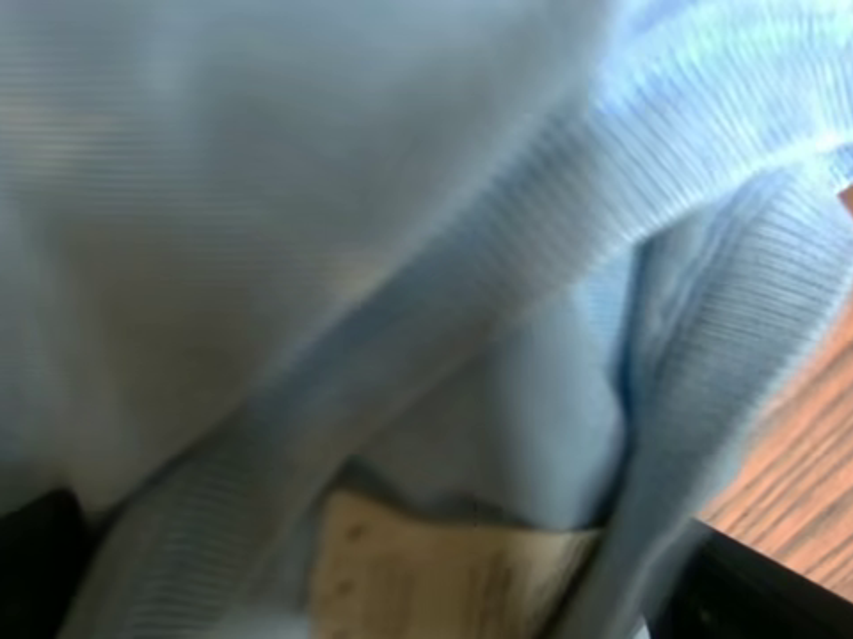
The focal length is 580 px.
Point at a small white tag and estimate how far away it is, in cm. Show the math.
Location: (418, 579)
Opposite edges: (317, 563), (557, 601)
Apparent span = sqrt((557 - 317)**2 + (601 - 563)**2) = 243 px
Actual span ~ 3.8 cm
Depth = focal length * actual span / apparent span = 580 * 3.8 / 243 = 9.1 cm
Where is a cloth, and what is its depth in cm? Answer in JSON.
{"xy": [438, 240], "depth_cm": 8.3}
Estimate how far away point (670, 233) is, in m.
0.087
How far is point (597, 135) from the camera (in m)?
0.080
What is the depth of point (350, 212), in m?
0.082
